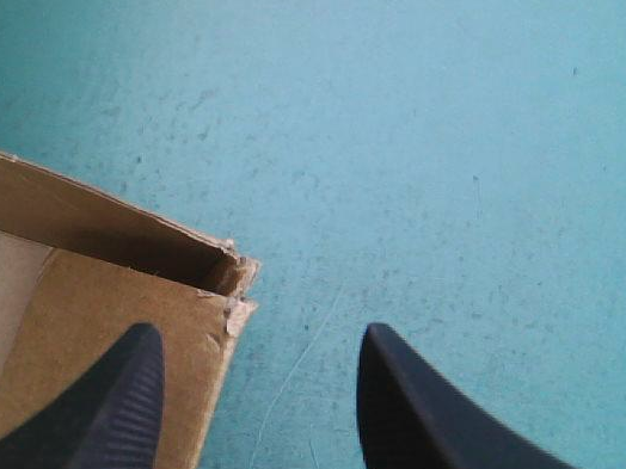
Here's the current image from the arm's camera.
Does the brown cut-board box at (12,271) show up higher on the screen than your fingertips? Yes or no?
Yes.
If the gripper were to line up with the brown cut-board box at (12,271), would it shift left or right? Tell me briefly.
Hmm, left.
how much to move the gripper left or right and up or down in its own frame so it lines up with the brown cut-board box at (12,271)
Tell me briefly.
It's 4.2 in to the left and 1.7 in down.
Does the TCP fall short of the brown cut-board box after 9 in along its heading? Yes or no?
no
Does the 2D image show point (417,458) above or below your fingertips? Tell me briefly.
Point (417,458) appears below the fingertips in the 2D image.
